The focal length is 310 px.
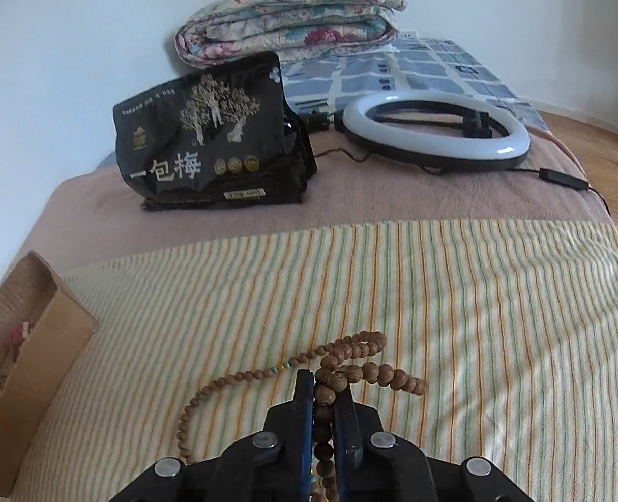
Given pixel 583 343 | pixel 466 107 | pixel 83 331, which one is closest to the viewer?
pixel 583 343

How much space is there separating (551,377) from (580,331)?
49 mm

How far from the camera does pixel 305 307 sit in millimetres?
221

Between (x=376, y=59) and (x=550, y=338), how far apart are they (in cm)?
87.7

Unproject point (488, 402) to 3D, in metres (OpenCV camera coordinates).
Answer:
(0.107, 0.086, 0.147)

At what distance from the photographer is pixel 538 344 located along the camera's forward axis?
16.2cm

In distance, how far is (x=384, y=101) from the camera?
1.431ft

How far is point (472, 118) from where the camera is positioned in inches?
14.17

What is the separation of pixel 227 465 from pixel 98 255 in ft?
1.24

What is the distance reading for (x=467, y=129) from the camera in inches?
13.89

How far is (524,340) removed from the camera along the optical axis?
16.9cm

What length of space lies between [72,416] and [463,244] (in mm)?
367

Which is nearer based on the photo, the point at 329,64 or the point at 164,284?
the point at 164,284

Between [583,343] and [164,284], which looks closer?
[583,343]

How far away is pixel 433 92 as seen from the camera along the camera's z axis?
1.448 feet

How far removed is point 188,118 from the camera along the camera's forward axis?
0.29 meters

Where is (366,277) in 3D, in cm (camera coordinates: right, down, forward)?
(4.3, 1.9, 23.2)

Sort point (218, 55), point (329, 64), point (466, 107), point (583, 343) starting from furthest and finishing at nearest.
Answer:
point (218, 55)
point (329, 64)
point (466, 107)
point (583, 343)

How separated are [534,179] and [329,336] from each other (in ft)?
0.97

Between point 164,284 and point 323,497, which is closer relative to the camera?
point 323,497

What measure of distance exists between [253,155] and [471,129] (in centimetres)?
27.3

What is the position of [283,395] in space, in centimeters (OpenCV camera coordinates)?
(-1.6, 8.9, 17.8)

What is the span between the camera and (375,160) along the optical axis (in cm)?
34.5
